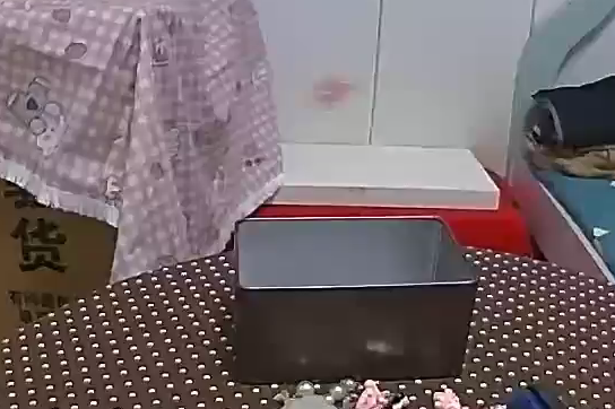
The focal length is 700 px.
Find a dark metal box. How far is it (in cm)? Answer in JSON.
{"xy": [354, 302], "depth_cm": 39.5}
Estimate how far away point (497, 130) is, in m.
1.789
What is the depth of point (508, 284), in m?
0.523
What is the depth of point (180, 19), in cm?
116.7
